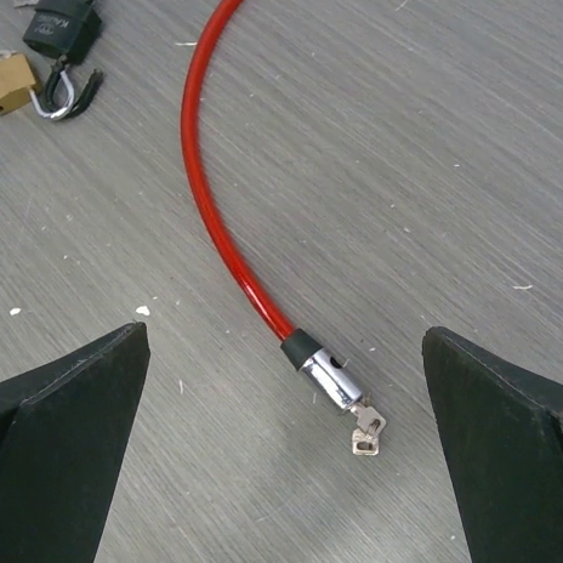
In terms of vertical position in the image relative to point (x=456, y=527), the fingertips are further up.
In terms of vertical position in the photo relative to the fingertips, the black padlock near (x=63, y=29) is further up.
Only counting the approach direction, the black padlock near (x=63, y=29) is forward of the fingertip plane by 347 millimeters.
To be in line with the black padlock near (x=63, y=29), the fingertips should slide 196 millimeters left.
